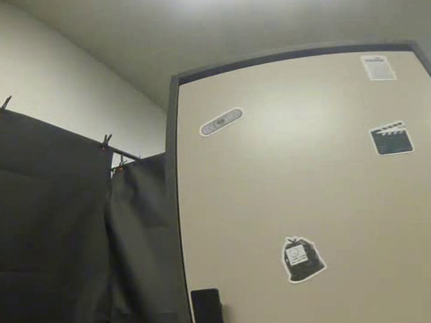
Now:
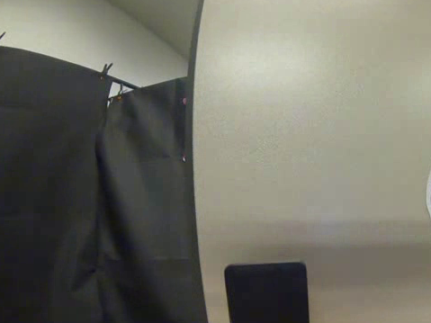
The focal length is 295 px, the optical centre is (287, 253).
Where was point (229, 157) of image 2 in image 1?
[190, 247]
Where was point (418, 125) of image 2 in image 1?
[274, 222]
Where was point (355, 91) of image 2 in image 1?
[243, 209]
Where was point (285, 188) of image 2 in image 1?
[214, 260]
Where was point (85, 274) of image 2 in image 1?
out of view
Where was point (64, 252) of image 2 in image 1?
[83, 304]
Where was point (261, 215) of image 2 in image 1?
[205, 273]
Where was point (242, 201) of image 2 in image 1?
[197, 267]
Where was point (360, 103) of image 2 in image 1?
[245, 215]
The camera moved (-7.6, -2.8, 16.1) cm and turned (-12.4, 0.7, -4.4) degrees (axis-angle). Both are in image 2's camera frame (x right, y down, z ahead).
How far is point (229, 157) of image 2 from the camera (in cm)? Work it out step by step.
Same point in image 1: (190, 247)
Lens distortion: too large to triangulate
Estimated depth: about 13.0 cm
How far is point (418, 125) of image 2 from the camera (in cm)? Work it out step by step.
Same point in image 1: (274, 222)
Lens distortion: too large to triangulate
Estimated depth: about 12.2 cm
